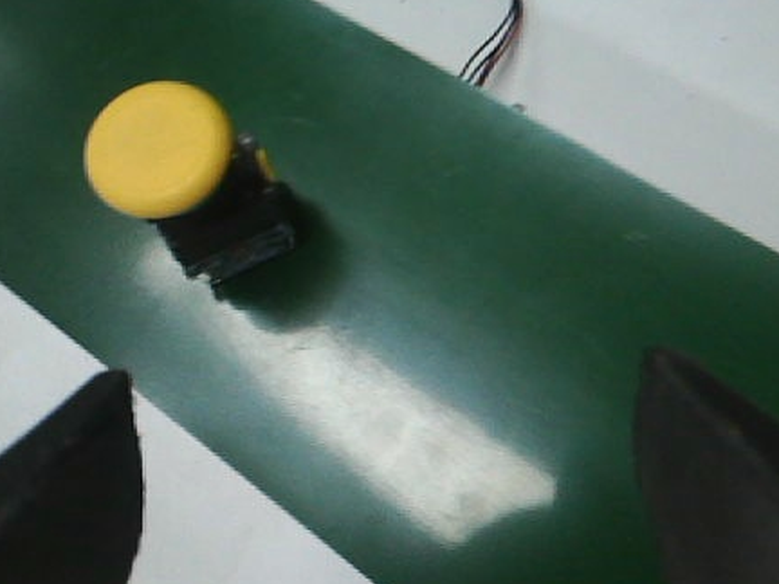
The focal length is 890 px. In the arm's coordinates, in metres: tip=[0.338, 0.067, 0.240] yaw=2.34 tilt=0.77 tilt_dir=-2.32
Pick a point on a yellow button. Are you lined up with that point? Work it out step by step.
Yellow button: at (159, 143)
Spot straight below the gripper: (426, 507)
Offset right in the image ≈ -0.057 m
Offset up in the image ≈ 0.073 m
Image right, in the arm's axes = (cos(yaw), sin(yaw)) = (cos(2.34), sin(2.34)) = (-0.696, 0.718)
Image up, in the arm's axes = (-sin(yaw), cos(yaw)) = (-0.718, -0.696)
Move = offset right · image right + offset up · image up = -0.057 · (-0.696, 0.718) + 0.073 · (-0.718, -0.696) = (-0.013, -0.092) m
Target = tip + move = (0.338, 0.067) + (-0.013, -0.092) = (0.325, -0.025) m
Length of the move = √((-0.013)² + (-0.092)²) = 0.093 m
Lined up (within 0.02 m)? 0.093 ≥ 0.02, so no
